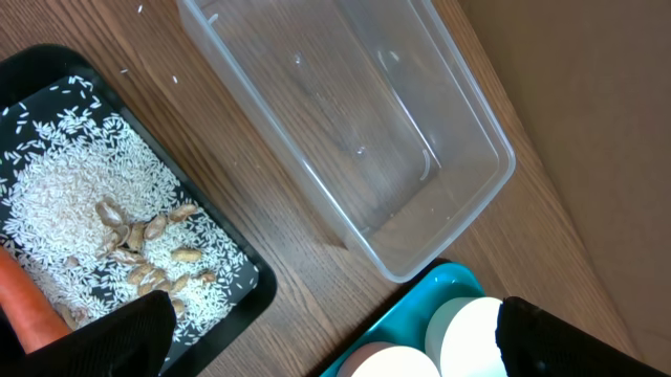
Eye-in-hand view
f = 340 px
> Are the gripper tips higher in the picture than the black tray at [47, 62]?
No
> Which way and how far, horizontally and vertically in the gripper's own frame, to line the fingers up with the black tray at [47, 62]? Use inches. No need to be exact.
Left: 9in, then up: 2in
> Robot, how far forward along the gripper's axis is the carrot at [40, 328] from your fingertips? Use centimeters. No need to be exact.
11cm
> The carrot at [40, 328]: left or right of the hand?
Left
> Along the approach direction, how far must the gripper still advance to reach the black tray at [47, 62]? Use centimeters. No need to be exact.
21cm
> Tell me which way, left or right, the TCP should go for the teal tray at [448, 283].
Right
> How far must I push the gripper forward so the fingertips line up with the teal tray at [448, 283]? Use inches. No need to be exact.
10in
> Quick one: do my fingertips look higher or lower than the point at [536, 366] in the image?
Higher
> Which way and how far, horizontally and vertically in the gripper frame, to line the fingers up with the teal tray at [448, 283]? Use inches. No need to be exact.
Right: 5in, then down: 9in
